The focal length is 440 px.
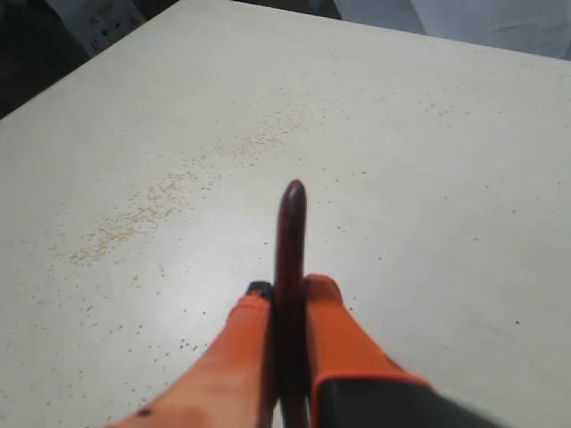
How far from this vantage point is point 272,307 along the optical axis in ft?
0.348

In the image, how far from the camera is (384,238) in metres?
0.284

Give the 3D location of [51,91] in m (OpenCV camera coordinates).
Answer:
(-0.339, -0.152, 0.646)

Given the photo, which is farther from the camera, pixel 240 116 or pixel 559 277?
pixel 240 116

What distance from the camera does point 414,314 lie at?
9.64 inches

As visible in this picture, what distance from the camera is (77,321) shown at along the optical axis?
0.322m

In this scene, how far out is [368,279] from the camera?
0.269 meters

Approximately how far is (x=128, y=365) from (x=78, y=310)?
7.4 centimetres

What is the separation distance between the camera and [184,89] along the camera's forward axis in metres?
0.514

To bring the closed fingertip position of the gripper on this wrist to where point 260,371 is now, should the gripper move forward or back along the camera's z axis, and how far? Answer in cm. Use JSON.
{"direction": "back", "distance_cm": 4.3}

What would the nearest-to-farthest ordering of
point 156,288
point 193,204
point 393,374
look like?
point 393,374 < point 156,288 < point 193,204

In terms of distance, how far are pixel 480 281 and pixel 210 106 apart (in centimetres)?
32.5

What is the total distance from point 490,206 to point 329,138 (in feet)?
0.464

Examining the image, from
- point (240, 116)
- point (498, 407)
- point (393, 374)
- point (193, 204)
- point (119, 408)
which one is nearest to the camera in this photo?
point (393, 374)

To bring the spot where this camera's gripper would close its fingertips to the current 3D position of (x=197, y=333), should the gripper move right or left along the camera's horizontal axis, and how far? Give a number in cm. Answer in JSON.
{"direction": "left", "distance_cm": 5.7}

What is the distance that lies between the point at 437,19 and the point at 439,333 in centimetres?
49.3

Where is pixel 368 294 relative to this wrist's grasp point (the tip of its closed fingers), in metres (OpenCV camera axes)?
(0.048, 0.025, 0.142)

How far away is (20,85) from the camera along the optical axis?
1.489m

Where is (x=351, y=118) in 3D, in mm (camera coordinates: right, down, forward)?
(57, -67, 379)

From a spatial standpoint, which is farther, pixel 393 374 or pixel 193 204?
pixel 193 204

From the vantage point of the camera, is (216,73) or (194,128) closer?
(194,128)

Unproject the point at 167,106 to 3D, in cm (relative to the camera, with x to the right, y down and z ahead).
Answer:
(-13.2, -10.1, 49.9)

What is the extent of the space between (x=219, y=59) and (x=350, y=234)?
33.2 centimetres

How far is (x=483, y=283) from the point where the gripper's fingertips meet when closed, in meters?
0.165

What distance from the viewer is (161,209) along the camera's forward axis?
1.239ft

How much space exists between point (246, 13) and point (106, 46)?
873mm

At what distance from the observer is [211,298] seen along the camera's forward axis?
29.7 cm
